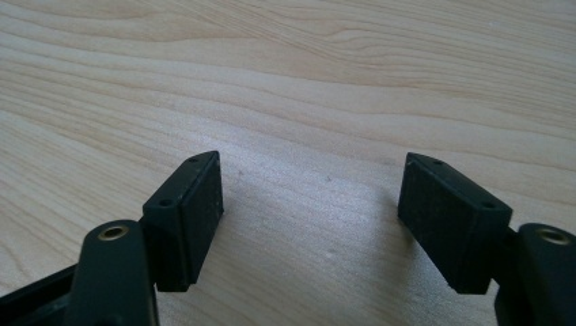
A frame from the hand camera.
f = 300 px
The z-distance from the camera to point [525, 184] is 4.3 inches.
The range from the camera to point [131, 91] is 5.2 inches.
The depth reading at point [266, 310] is 3.5 inches.
